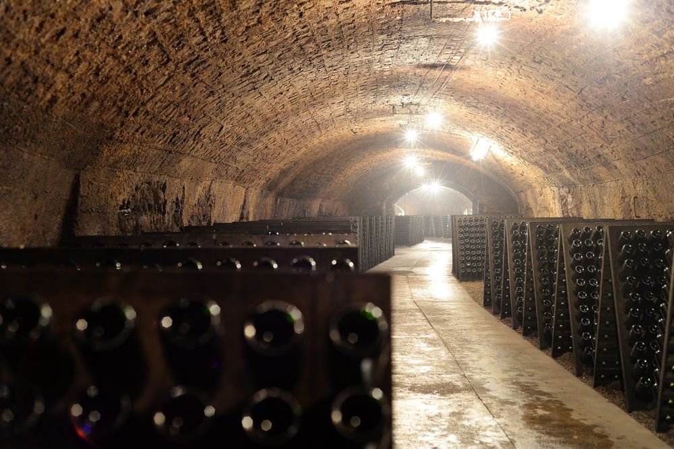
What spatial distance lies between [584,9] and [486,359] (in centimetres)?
320

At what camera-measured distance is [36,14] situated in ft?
11.1

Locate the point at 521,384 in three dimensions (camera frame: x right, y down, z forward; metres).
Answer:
(1.47, 1.28, 4.61)

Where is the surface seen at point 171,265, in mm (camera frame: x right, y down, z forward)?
(-841, 207, 2939)

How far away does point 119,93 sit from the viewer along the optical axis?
16.2ft

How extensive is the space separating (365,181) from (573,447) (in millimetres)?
17349

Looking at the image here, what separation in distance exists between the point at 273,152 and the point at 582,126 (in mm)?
5273

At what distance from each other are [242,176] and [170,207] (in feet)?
9.29

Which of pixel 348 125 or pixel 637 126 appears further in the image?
pixel 348 125

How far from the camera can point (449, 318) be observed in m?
7.44

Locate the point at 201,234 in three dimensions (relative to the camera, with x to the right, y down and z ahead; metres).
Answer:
(-1.12, 0.09, 4.75)

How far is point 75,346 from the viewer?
1.69 meters

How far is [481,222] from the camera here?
428 inches

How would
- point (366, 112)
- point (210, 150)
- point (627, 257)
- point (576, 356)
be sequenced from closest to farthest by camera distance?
point (627, 257) < point (576, 356) < point (210, 150) < point (366, 112)

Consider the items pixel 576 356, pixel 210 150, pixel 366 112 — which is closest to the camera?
pixel 576 356

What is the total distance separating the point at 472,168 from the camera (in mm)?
18266

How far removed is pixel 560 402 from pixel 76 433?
355 centimetres

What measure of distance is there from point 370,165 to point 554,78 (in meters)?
11.6

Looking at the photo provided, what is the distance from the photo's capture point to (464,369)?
198 inches

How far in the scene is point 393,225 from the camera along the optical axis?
59.1ft

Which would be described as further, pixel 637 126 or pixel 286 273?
pixel 637 126

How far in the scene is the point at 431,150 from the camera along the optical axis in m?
16.4
